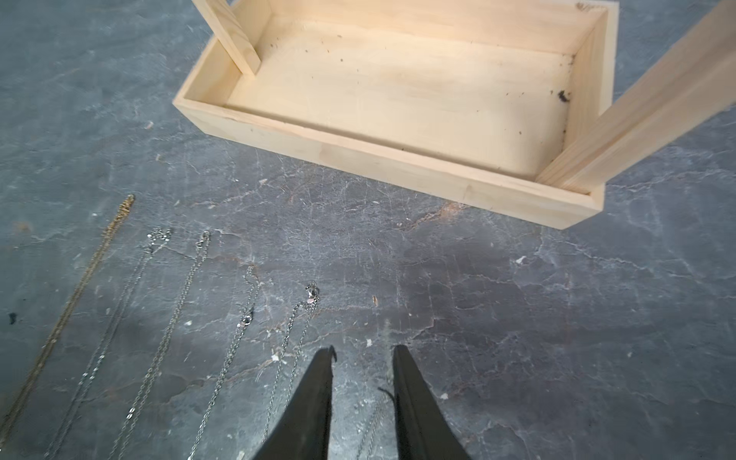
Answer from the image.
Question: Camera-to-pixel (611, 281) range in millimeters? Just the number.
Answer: 163

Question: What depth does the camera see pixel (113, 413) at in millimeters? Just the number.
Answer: 177

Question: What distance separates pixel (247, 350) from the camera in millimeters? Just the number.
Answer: 178

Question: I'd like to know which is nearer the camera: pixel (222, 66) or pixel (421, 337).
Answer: pixel (421, 337)

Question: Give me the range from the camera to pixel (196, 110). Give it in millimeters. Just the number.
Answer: 202

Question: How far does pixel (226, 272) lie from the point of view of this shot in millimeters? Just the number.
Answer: 197

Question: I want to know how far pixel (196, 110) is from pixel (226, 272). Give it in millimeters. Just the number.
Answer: 120

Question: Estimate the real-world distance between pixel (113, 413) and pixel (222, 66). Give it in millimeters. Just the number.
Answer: 264

